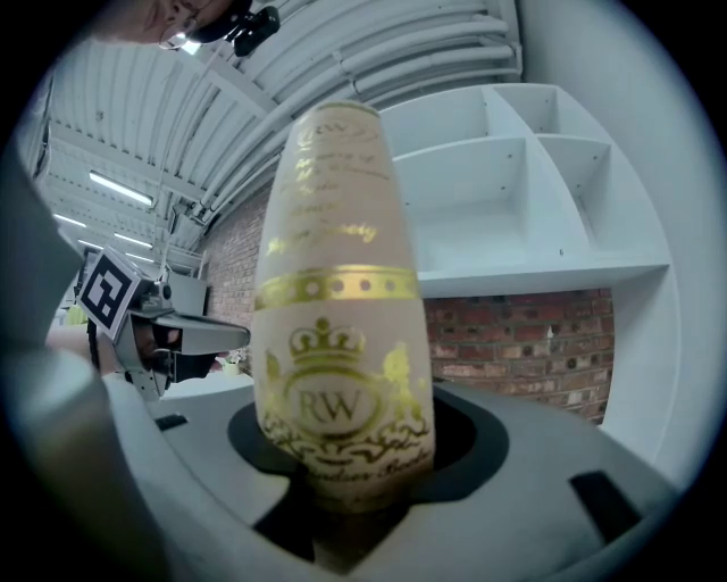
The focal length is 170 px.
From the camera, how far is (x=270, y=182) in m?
1.48

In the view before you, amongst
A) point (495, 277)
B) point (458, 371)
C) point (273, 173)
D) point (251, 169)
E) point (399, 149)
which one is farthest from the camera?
point (273, 173)

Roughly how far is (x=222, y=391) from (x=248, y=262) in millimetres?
1018

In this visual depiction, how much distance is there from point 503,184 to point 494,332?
1.518ft

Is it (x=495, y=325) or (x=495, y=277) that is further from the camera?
(x=495, y=325)

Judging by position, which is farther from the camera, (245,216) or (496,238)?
(245,216)

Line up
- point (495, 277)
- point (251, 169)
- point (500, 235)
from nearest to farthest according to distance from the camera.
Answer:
point (495, 277) → point (500, 235) → point (251, 169)

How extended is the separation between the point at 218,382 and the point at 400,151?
1.55 meters

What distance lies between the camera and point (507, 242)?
427mm

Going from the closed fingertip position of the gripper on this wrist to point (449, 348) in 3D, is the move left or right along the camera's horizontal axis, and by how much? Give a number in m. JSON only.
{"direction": "right", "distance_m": 0.291}

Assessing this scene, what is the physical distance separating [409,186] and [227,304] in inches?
69.36

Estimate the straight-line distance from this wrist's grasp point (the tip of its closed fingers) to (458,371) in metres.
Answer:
0.55

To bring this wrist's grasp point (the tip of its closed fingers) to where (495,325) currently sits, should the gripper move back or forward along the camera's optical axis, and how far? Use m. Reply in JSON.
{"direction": "forward", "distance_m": 0.364}

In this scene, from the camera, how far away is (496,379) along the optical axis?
435 millimetres

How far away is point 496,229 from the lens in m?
0.45

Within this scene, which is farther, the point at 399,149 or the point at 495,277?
the point at 399,149

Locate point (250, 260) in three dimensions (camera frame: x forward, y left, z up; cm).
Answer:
(127.3, 95.6, 23.7)

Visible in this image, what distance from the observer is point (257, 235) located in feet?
4.28

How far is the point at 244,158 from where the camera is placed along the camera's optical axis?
4.065 ft

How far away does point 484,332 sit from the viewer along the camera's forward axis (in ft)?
1.59

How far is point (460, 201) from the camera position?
49.9cm

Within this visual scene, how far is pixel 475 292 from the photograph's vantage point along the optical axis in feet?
1.41

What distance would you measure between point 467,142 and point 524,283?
349 millimetres

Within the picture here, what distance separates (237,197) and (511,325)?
2957 mm

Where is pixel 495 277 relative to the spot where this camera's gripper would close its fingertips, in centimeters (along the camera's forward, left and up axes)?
(15.8, -24.3, 7.3)

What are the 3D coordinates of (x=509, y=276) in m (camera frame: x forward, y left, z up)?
(0.250, -0.255, 0.022)

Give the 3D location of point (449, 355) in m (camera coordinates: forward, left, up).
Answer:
(0.522, -0.284, -0.222)
